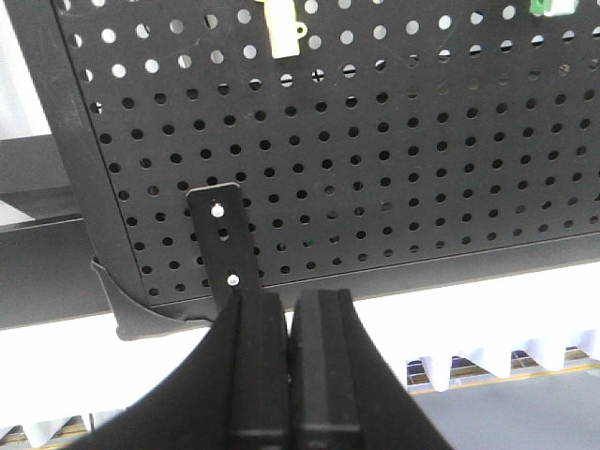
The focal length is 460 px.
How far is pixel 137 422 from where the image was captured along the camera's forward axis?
0.208ft

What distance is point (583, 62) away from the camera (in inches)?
9.66

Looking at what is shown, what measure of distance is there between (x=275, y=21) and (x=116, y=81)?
3.27 inches

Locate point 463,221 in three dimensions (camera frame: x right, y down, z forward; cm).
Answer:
(10.3, 1.0, 27.6)

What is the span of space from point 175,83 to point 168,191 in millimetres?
58

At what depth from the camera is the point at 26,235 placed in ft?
0.95

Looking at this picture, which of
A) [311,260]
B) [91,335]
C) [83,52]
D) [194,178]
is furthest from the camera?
[91,335]

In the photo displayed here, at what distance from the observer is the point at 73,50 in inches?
8.58

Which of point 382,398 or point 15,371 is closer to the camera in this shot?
point 382,398

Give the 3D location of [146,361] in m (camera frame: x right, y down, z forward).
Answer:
(-0.088, 0.096, 0.285)

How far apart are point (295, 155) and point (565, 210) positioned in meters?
0.17

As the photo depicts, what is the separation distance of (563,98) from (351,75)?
0.12 metres

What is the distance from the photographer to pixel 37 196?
29.6cm

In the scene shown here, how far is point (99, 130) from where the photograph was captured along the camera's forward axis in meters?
0.23

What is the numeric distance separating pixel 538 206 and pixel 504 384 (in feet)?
3.85

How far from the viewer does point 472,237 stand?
0.923 ft

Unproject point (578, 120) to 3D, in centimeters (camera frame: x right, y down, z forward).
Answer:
(15.9, -4.6, 25.7)

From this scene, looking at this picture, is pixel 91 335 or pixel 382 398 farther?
pixel 91 335

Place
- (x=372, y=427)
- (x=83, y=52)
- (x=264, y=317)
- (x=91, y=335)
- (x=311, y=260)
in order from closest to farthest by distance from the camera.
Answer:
(x=372, y=427)
(x=264, y=317)
(x=83, y=52)
(x=311, y=260)
(x=91, y=335)

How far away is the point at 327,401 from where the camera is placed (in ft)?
0.24

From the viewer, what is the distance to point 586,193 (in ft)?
0.91

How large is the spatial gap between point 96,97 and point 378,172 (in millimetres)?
152

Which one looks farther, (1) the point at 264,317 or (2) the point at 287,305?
(2) the point at 287,305
